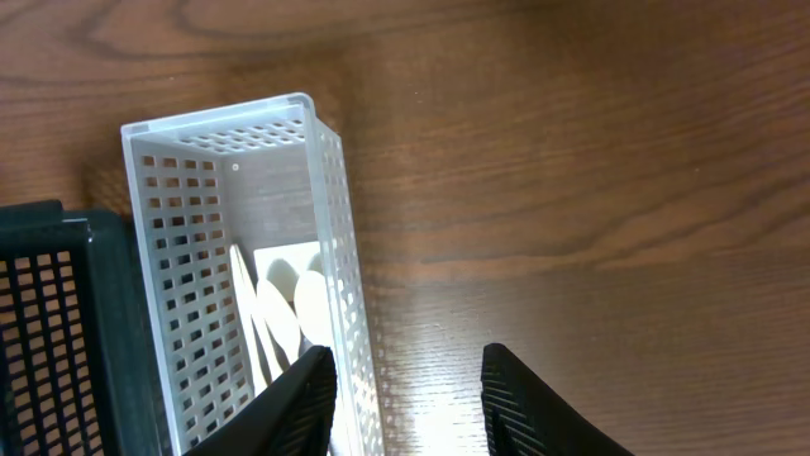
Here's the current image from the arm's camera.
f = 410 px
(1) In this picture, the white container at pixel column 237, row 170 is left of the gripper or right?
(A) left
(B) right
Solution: A
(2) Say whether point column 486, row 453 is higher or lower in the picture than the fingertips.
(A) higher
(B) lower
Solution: B
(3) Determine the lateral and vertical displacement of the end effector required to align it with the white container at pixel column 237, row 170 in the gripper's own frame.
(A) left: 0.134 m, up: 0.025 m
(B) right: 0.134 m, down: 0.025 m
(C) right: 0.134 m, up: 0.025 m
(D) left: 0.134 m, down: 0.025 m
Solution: D
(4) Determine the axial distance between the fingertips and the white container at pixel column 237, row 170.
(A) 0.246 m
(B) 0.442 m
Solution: A
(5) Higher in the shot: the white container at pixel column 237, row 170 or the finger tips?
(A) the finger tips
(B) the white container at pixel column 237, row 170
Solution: B
